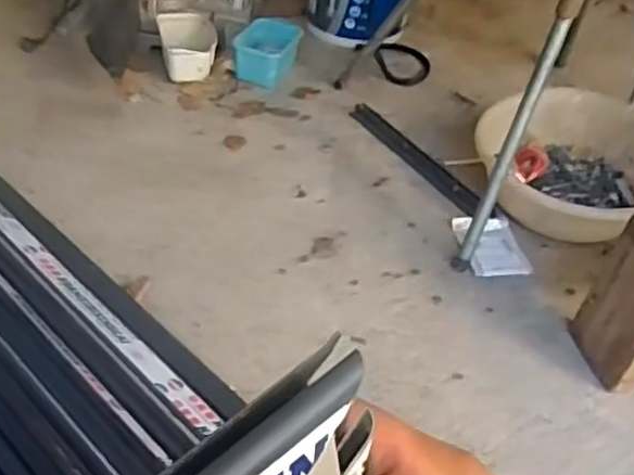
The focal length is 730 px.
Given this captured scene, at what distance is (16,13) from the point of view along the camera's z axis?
1.846m

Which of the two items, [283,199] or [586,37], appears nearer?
[283,199]

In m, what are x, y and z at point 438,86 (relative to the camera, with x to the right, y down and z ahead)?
(0.284, -0.359, 1.811)

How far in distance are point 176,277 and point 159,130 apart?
441 mm

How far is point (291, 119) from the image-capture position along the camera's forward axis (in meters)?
1.615

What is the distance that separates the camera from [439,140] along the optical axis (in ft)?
5.182

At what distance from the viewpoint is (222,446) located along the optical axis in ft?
0.563

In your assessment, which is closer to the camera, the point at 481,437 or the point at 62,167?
the point at 481,437

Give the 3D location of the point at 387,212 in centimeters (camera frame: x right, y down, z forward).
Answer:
(13.1, -4.7, 142.5)

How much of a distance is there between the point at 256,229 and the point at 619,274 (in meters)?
0.606

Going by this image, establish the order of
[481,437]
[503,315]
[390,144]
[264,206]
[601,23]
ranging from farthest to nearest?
[601,23] → [390,144] → [264,206] → [503,315] → [481,437]

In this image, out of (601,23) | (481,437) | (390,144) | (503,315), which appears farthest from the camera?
(601,23)

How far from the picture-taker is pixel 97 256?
48.17 inches

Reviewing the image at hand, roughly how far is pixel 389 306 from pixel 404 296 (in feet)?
0.156

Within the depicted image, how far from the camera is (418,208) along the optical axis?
1434 mm

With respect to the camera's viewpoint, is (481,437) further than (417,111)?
No

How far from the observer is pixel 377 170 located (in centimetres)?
151.8

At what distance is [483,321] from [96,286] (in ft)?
2.084

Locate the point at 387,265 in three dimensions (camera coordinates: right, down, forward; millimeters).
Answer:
(121, 51, 1313)

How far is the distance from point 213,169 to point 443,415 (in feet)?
2.242

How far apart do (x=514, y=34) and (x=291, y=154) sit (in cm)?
77.0

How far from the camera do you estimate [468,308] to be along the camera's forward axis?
1.250m

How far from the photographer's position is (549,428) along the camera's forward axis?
1081 mm
